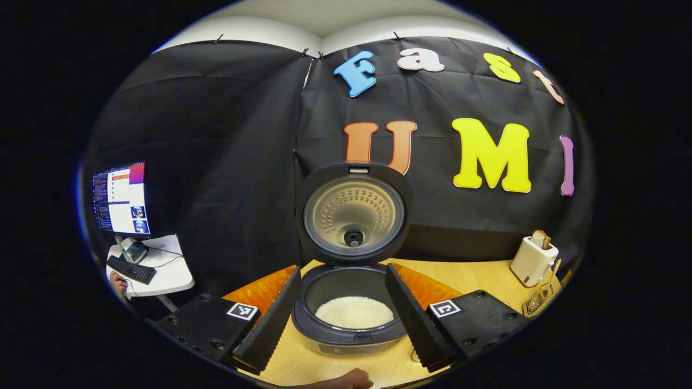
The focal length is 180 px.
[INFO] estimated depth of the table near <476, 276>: 0.40 meters.
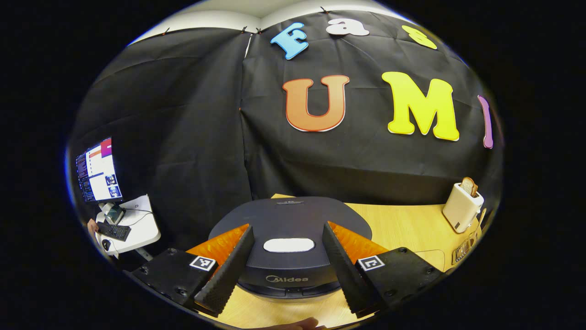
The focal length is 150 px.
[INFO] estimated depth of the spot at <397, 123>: 0.40 meters.
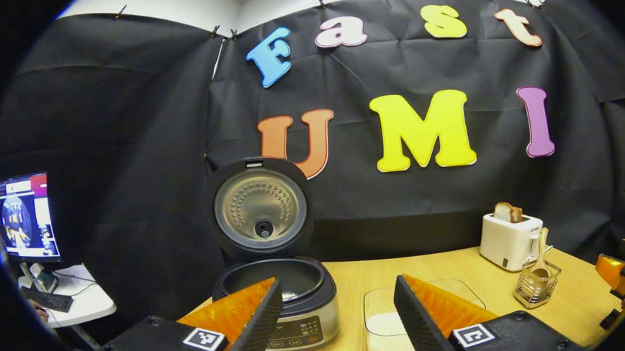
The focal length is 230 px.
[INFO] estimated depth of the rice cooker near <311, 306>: 0.27 meters.
